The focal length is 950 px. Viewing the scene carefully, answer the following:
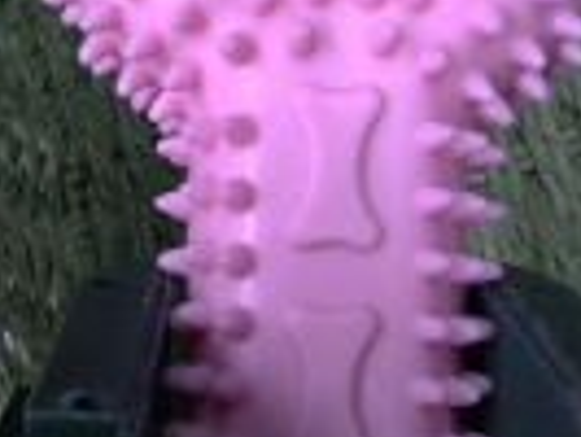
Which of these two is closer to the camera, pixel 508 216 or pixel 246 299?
pixel 246 299

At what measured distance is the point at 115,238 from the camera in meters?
0.198

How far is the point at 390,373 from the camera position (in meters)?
0.076

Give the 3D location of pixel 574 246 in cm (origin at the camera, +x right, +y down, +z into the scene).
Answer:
(5.4, 0.6, 18.6)

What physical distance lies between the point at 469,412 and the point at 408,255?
17 millimetres

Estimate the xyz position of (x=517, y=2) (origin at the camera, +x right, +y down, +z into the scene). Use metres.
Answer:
(0.018, -0.017, 0.079)

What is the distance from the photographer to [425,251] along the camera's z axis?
7.8cm

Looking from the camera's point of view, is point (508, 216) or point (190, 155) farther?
point (508, 216)

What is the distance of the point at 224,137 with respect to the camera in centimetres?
7.8

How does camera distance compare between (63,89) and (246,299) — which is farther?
(63,89)

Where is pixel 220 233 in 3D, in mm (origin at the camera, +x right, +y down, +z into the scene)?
(-6, 1, 79)

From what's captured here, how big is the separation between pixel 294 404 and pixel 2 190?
100 mm

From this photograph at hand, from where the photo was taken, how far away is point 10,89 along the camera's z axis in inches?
7.10

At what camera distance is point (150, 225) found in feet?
0.646

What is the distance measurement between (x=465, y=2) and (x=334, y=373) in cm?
3.2

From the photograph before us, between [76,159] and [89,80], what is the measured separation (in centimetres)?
1.7

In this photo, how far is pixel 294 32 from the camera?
0.077 m

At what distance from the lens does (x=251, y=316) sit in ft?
0.254

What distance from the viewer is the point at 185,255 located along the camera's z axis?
0.263 feet

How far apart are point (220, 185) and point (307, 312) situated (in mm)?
13

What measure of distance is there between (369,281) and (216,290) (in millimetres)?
13
